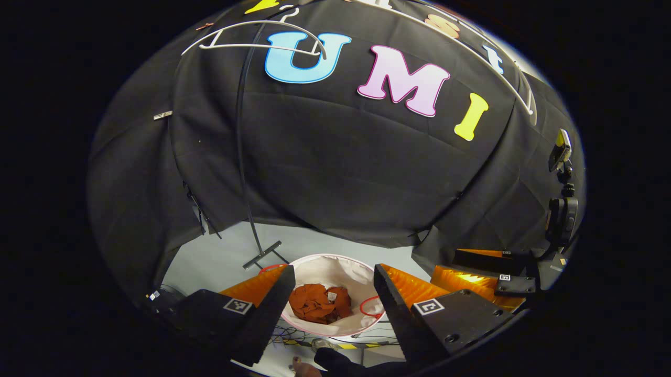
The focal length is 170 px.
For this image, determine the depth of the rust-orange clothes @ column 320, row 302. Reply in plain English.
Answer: Roughly 65.8 cm.
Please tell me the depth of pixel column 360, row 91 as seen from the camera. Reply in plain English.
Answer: Roughly 52.9 cm from the viewpoint.
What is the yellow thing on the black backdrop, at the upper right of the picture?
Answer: a letter I
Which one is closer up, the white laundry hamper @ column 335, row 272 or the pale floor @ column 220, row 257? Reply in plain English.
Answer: The white laundry hamper, it seems.
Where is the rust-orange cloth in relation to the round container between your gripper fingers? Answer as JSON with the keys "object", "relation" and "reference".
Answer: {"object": "rust-orange cloth", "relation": "in", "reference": "round container"}
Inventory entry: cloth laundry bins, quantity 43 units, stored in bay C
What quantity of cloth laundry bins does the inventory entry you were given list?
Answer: 43 units
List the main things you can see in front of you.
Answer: black backdrop, colourful letters, white bin, orange cloth, gripper fingers, pale floor
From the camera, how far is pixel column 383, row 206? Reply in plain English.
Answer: 100.5 cm or so.
